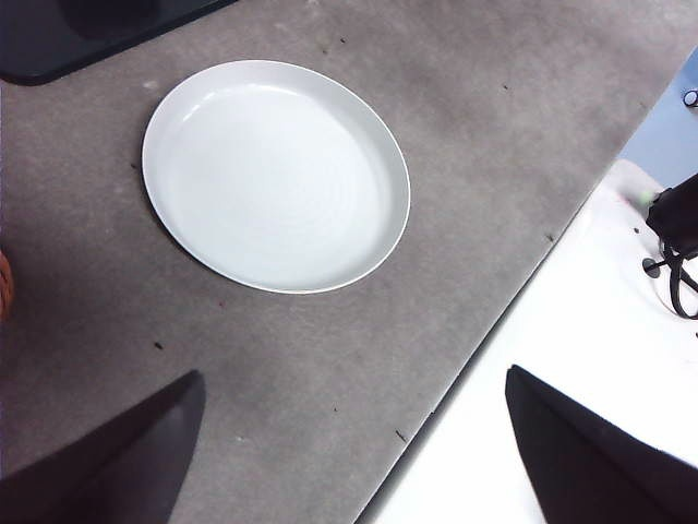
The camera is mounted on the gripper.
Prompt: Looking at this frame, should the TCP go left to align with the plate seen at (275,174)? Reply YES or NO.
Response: YES

